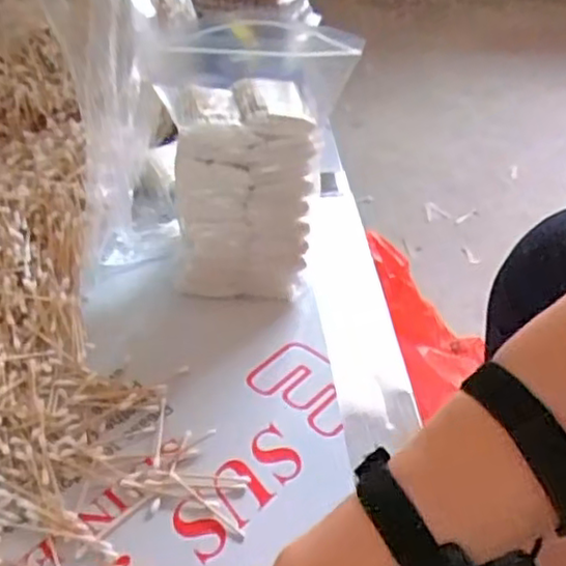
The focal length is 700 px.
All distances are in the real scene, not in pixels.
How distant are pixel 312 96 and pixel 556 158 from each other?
1.44 meters

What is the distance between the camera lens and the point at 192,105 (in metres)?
0.55

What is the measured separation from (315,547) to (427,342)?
21.91 inches

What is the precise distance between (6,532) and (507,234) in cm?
135.5

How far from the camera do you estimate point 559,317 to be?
13.11 inches

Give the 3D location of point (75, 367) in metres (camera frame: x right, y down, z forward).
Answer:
(-0.169, 0.069, 0.569)

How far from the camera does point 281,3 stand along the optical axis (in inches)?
41.55

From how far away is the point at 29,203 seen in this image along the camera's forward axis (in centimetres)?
61.8

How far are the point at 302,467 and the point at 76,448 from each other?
165 mm

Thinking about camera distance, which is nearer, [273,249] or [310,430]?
[310,430]

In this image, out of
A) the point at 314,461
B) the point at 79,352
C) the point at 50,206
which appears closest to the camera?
the point at 314,461

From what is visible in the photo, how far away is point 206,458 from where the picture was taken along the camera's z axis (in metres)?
0.52

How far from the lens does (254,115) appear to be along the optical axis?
54.8 centimetres

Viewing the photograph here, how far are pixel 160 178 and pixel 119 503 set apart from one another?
1.251 feet

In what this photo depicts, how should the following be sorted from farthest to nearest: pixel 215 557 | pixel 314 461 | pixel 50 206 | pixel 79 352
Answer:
1. pixel 50 206
2. pixel 79 352
3. pixel 314 461
4. pixel 215 557

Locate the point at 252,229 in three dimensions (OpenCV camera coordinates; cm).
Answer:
(-2.7, -4.7, 60.9)

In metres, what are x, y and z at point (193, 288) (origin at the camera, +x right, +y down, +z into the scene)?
(-0.083, 0.005, 0.648)

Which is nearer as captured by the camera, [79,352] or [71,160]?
[79,352]

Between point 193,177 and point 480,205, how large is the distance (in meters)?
1.21

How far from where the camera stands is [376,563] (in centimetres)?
33.5

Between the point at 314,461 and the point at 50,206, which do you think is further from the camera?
the point at 50,206

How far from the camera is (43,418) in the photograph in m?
0.52

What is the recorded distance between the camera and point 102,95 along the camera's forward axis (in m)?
0.67
